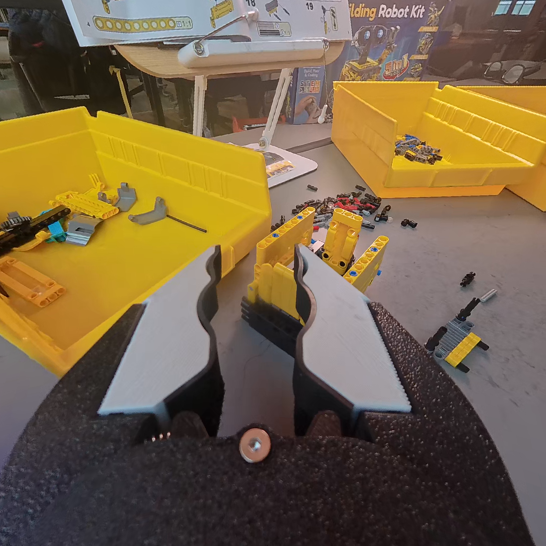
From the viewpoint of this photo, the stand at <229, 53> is 29.1 centimetres away.
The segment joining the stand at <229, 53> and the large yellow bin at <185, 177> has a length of 14.0 centimetres.
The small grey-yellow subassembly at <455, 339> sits 21.8 centimetres from the camera.
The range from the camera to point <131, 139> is 31.4 centimetres.
